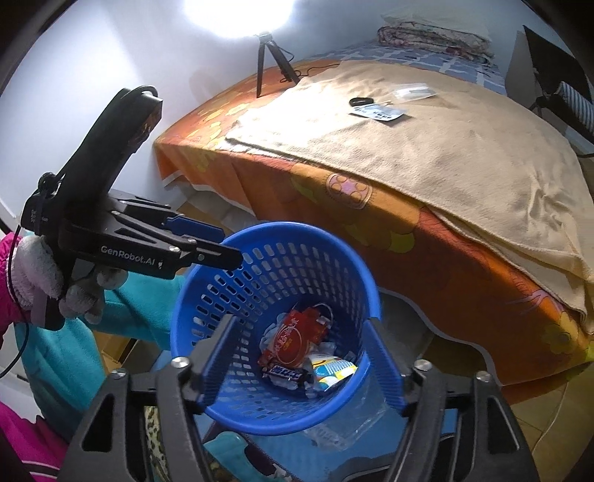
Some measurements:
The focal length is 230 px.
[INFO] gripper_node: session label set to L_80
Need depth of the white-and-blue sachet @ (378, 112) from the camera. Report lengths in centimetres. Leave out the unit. 27.5
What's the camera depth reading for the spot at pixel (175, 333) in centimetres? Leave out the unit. 24.6
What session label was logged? L_80
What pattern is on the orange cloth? a floral pattern
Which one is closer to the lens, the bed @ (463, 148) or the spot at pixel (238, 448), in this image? bed @ (463, 148)
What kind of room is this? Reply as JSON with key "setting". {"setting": "bedroom"}
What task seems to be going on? collecting packets in a basket
